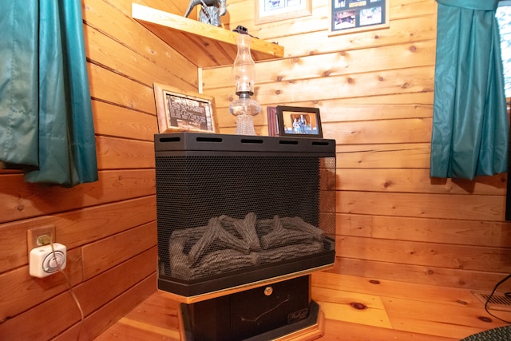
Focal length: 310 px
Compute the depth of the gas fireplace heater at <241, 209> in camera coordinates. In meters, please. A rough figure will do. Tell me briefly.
Around 1.1 metres.
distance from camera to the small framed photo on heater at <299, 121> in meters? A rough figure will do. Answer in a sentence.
The depth is 1.5 metres.
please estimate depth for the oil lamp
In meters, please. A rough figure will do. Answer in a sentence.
It's 1.4 metres away.
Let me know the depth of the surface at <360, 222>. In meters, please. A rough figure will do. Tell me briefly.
Estimated at 1.8 metres.
